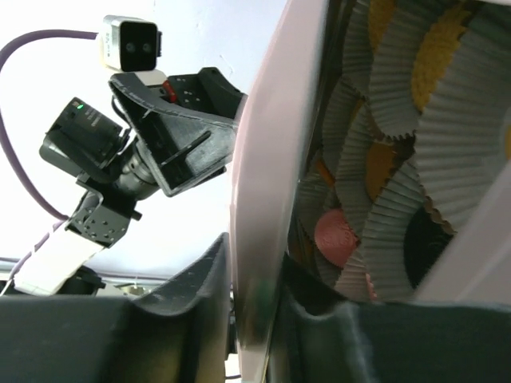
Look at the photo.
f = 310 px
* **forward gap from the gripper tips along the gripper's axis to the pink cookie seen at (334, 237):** 3.3 centimeters.
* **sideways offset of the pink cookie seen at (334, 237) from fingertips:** 5.7 centimeters right.
